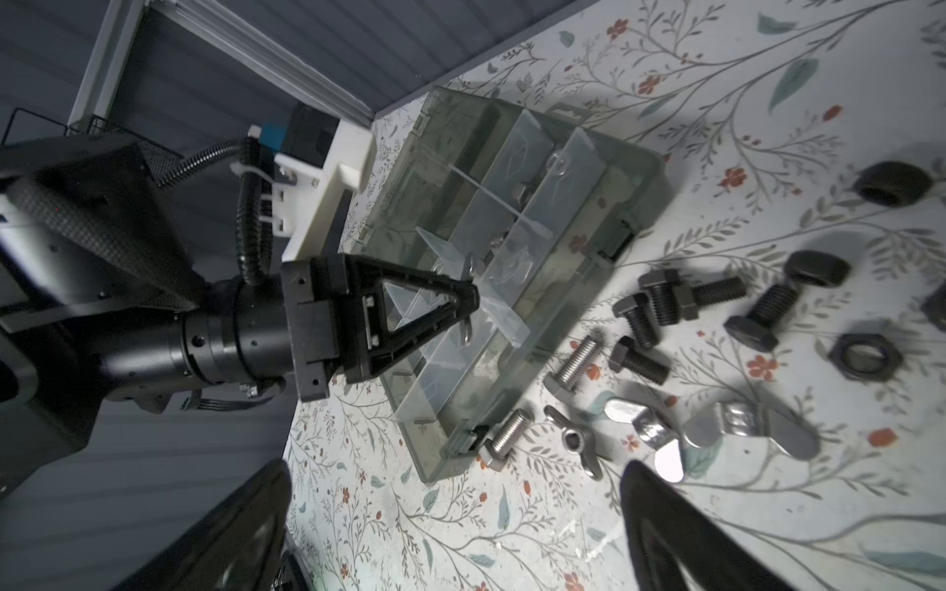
(1) How far the fingers are from the hex nut at pixel <813, 267>? Measure in metres. Digits only.
Solution: 0.205
